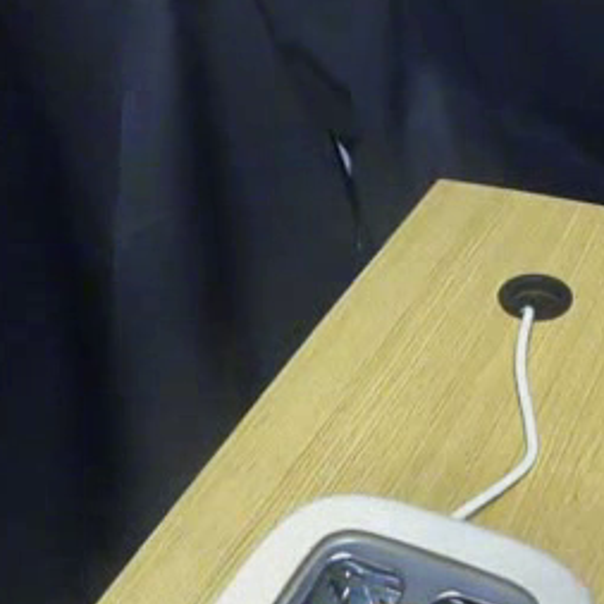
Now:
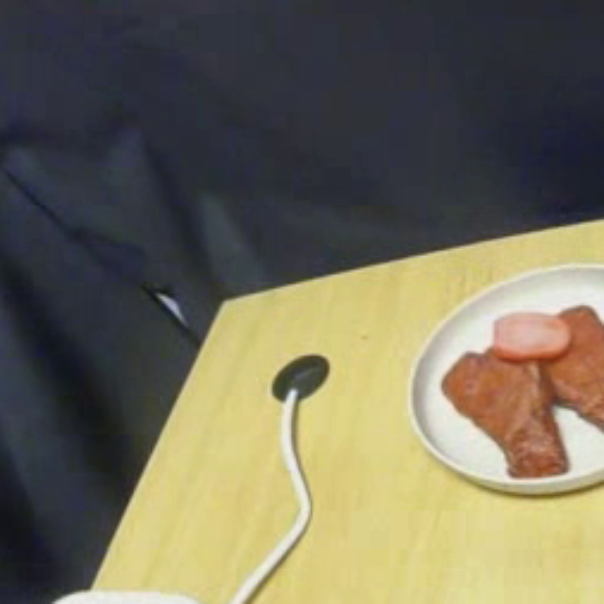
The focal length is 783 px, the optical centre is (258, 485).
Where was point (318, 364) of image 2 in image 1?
[558, 290]
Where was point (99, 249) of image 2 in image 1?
[306, 75]
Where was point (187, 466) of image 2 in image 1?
[378, 347]
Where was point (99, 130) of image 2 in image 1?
out of view
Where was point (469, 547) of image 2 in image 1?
out of view
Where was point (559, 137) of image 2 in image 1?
out of view
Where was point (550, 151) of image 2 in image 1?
out of view
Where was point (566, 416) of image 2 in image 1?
out of view
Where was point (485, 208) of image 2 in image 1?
out of view
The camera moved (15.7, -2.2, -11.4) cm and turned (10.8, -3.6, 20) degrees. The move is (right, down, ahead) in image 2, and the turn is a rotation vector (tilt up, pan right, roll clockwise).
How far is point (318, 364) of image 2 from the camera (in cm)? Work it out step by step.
Match in image 1: (558, 290)
Lens distortion: too large to triangulate
Depth by eye: about 67.3 cm
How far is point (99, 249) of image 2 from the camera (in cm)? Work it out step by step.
Match in image 1: (306, 75)
Lens distortion: too large to triangulate
Depth by eye: about 99.0 cm
